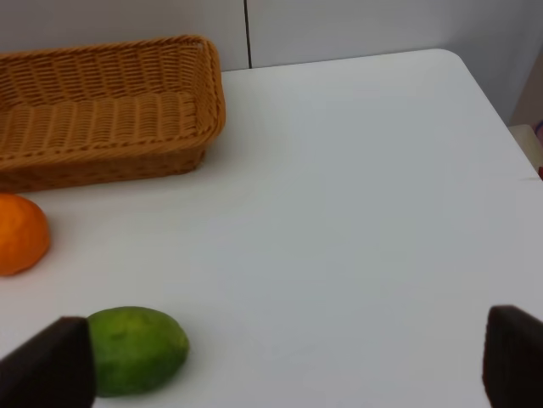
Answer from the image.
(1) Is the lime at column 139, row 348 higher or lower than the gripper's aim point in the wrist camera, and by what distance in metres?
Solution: Down: 0.146 m
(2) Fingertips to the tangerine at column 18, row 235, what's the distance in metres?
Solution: 0.387 m
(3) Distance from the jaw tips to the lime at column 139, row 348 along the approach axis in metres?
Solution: 0.185 m
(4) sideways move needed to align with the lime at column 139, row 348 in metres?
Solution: Left: 0.093 m
